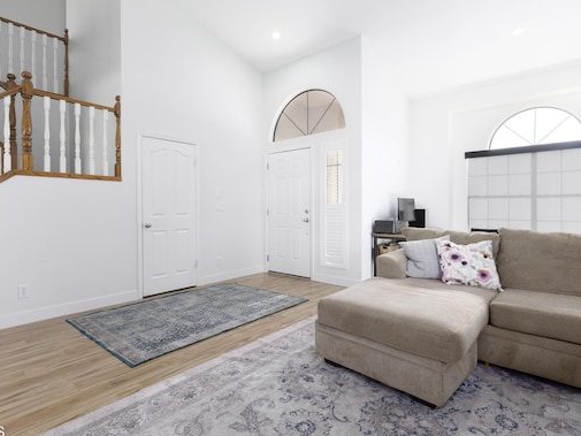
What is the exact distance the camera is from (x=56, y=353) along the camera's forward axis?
8.15 feet

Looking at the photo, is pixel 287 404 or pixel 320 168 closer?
pixel 287 404

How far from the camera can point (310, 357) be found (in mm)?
2380

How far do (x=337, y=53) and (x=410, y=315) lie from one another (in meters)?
3.89

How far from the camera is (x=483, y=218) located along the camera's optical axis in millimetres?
5134

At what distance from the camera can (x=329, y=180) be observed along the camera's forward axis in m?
4.64

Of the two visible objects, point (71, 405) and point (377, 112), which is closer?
point (71, 405)

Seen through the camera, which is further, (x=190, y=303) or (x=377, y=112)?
(x=377, y=112)

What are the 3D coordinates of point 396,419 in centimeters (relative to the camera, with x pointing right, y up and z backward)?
(55, -105, -169)

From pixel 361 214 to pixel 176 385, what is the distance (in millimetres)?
3055

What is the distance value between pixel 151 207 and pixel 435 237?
3.33 meters

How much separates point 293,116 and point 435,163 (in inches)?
103

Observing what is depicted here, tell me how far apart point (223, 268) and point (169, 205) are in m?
1.28

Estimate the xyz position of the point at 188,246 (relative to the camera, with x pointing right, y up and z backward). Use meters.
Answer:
(-1.42, -0.39, -4.41)

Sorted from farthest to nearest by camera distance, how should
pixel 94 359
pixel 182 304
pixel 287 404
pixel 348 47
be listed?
pixel 348 47, pixel 182 304, pixel 94 359, pixel 287 404

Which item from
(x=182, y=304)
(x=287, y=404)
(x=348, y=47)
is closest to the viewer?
(x=287, y=404)

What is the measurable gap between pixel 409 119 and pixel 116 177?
491 cm

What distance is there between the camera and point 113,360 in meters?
2.35

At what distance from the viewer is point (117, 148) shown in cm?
374

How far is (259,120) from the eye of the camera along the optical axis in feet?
17.8

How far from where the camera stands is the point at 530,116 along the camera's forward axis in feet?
15.7

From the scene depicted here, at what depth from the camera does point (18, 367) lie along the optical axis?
2.28m

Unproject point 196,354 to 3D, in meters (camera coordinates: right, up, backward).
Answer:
(-0.72, -1.03, -2.44)
